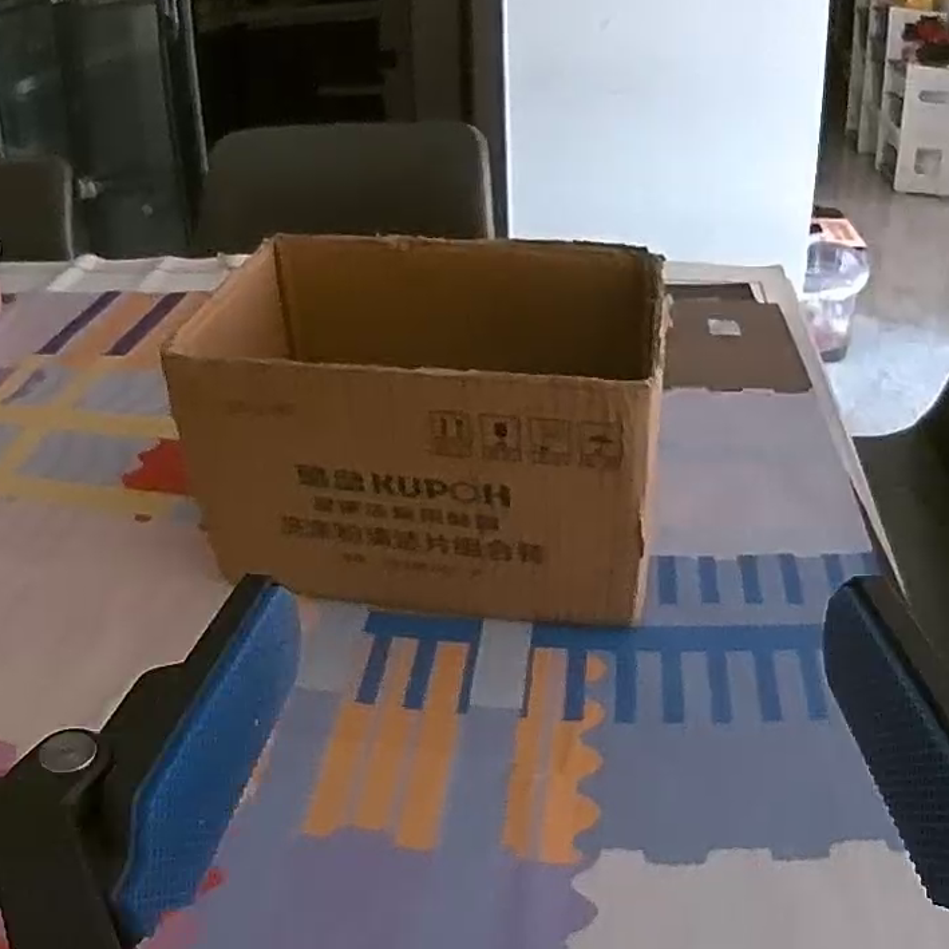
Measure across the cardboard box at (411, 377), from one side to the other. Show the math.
Actual size ≈ 20.3 cm
Opposite edges: (400, 605), (418, 240)
Size in pixels = √((418 − 400)² + (605 − 240)²) = 365 px
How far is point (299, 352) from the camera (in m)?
0.507
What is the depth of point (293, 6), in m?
3.346
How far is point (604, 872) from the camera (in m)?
0.283
